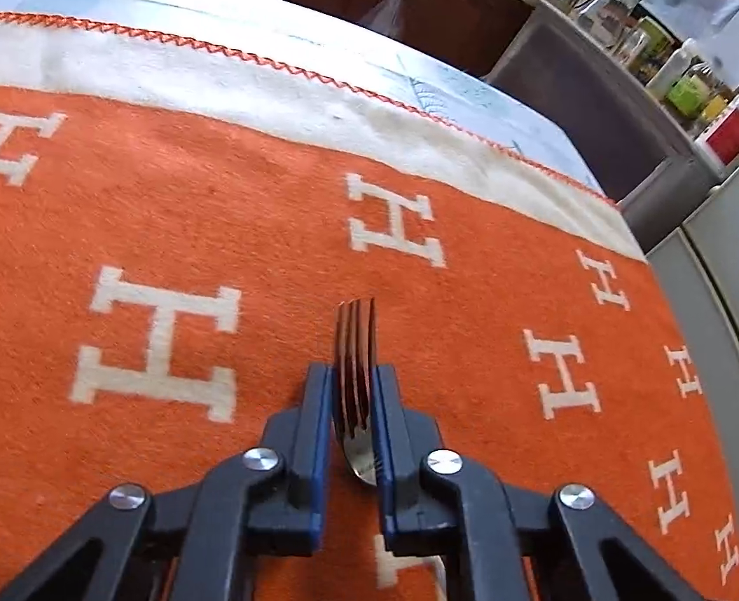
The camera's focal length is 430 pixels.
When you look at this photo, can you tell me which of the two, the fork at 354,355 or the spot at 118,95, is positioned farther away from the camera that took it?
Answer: spot at 118,95
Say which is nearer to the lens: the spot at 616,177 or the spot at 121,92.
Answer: spot at 121,92
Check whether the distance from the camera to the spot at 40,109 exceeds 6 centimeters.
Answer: Yep
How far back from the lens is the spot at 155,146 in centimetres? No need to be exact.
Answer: 15
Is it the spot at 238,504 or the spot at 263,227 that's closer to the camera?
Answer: spot at 238,504
